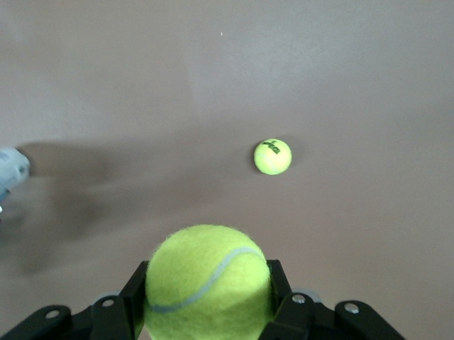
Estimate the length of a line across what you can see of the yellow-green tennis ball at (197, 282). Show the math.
Physical size ≈ 5.6 cm
Edges: (145, 282), (269, 282)
Apparent size = 269 - 145 = 124 px
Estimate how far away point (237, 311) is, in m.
0.11
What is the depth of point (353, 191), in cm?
57.1
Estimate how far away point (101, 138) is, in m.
0.54
